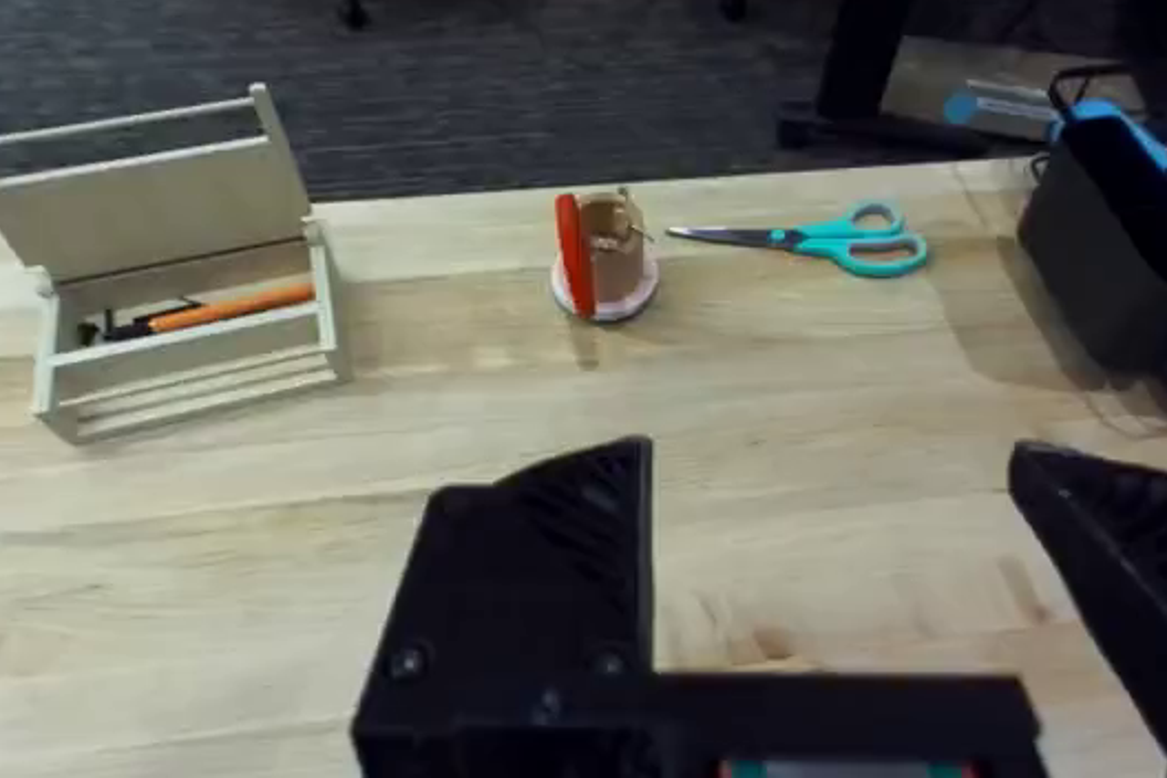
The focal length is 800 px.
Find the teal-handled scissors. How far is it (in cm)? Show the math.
Pixel: (878, 250)
Edge pixels: (697, 239), (922, 239)
Size in the image = 922 - 697 = 225 px
Physical size ≈ 18.2 cm
Distance from the camera = focal length × physical size / size in the image = 800 × 18.2 / 225 = 64.7 cm
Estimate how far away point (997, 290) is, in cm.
63.8
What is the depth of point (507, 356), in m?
0.59
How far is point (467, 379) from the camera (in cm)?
57.5
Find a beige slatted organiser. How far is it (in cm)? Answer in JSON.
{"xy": [146, 228], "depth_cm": 54.8}
